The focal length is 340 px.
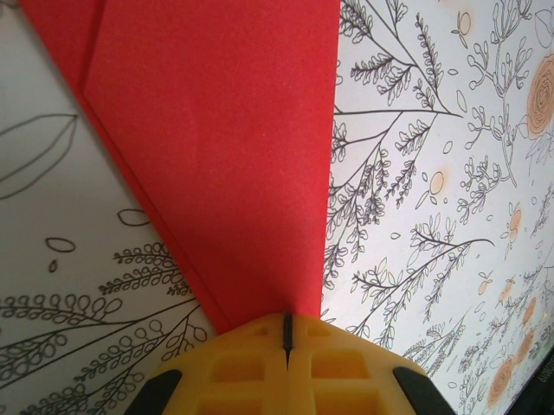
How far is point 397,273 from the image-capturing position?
125 mm

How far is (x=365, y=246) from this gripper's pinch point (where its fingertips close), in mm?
37

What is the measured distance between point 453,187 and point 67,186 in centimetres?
13.2

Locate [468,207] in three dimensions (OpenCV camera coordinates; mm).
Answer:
(83, 0, 148)

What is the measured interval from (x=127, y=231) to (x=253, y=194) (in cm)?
2.7

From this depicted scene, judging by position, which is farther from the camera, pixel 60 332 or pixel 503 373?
pixel 503 373

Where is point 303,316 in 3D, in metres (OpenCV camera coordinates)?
(0.006, 0.028, 0.088)

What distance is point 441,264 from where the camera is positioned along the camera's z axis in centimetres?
14.5

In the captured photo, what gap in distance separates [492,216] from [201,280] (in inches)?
6.03

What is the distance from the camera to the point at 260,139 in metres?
0.07

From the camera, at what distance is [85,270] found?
2.41 inches

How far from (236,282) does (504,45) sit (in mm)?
139

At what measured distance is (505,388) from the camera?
0.854ft

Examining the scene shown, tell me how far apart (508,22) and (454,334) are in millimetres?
144

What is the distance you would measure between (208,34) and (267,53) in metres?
0.01

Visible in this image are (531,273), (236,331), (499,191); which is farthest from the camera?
(531,273)

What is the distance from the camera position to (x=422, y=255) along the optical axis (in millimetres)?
133

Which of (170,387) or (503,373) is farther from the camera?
(503,373)

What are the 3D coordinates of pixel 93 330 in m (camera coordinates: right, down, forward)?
(-0.036, 0.024, 0.065)

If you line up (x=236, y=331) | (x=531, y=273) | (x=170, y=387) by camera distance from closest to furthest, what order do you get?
(x=170, y=387)
(x=236, y=331)
(x=531, y=273)

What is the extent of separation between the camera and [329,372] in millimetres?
72

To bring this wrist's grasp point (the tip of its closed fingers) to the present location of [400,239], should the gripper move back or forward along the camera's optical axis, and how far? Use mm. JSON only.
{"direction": "forward", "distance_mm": 27}

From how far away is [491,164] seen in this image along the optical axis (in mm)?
151

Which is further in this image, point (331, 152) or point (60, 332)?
point (331, 152)

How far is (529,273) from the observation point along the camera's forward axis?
0.736 ft

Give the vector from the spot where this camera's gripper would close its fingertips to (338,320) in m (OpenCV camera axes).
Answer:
(0.017, 0.002, 0.016)

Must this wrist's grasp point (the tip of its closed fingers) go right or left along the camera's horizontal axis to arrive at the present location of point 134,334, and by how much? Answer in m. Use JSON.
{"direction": "left", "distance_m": 0.032}
